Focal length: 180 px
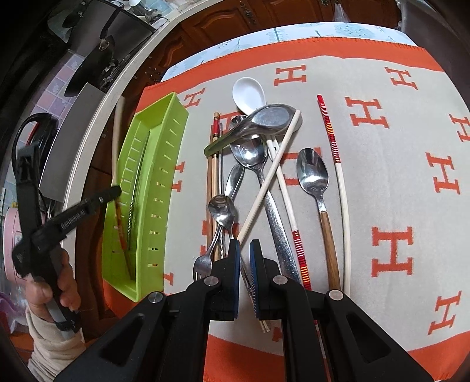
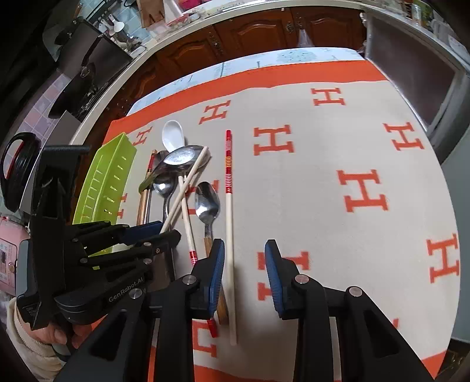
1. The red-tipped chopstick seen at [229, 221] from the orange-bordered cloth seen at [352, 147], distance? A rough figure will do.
16 cm
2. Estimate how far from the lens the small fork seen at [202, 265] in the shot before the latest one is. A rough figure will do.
17 cm
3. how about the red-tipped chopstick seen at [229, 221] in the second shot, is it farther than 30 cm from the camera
no
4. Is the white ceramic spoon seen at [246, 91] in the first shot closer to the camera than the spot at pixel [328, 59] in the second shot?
yes
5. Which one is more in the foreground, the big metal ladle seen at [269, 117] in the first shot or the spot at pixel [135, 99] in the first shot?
the big metal ladle seen at [269, 117] in the first shot
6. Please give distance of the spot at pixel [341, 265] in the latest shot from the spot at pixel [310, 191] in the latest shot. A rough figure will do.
8 cm
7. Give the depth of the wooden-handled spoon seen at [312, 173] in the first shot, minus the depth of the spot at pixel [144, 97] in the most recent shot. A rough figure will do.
-29 cm
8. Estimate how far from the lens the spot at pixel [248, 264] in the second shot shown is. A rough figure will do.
16 cm
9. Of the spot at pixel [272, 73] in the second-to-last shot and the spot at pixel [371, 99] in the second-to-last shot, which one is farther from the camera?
the spot at pixel [272, 73] in the second-to-last shot
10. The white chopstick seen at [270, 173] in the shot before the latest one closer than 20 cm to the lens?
yes
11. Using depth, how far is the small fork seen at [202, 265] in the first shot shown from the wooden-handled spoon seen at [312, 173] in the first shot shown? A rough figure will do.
14 cm
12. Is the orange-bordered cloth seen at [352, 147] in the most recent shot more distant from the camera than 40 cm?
no
